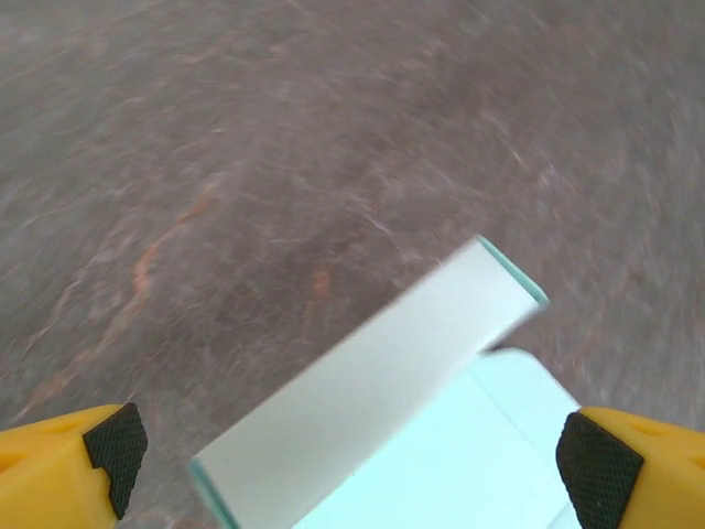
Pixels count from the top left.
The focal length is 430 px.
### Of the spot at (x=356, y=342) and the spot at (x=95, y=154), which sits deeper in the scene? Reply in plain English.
Of the pair the spot at (x=356, y=342) and the spot at (x=95, y=154), the one farther out is the spot at (x=95, y=154).

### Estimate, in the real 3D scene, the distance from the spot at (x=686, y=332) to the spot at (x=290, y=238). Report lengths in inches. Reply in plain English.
The distance of the spot at (x=686, y=332) from the spot at (x=290, y=238) is about 11.5 in.

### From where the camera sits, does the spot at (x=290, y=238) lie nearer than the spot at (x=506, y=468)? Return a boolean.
false

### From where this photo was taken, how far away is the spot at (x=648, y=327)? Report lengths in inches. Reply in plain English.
The depth at the spot at (x=648, y=327) is 12.1 in.

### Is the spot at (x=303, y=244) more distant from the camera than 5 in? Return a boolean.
true

